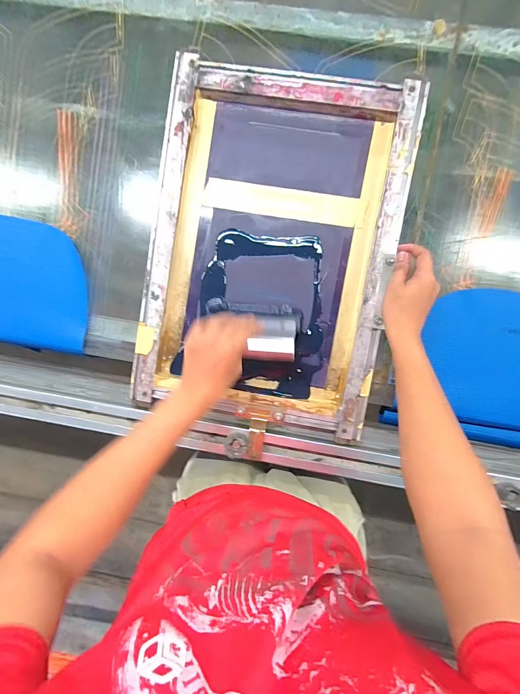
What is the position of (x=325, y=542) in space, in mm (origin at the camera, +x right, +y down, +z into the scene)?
(70, 210, 358)

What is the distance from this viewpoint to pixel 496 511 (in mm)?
329

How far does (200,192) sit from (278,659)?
1.937 feet

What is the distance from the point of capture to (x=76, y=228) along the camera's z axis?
58.1 cm

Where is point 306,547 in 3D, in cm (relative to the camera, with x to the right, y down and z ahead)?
(4.6, 19.7, 32.7)

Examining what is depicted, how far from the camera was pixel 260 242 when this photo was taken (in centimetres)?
56.1

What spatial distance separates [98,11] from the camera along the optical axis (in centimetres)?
54.7

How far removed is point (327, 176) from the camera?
552 mm

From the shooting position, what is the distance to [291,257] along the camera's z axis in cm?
56.2

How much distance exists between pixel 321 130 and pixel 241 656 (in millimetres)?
651

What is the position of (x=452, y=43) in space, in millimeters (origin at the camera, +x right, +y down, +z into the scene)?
(297, -467, 513)

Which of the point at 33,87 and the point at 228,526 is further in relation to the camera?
the point at 33,87

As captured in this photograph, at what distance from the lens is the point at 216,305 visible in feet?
1.886

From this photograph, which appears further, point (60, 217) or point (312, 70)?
point (60, 217)

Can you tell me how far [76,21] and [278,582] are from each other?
84.0cm

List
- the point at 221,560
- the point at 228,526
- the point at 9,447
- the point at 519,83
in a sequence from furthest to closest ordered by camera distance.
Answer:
the point at 9,447, the point at 519,83, the point at 228,526, the point at 221,560

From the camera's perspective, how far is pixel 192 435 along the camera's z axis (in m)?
0.580

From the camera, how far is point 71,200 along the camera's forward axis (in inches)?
22.73

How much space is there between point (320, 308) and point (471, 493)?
13.06 inches

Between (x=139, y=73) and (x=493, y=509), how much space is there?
0.776 meters

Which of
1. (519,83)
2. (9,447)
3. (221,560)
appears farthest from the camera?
(9,447)

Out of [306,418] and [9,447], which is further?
[9,447]

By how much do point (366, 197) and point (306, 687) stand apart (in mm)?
585
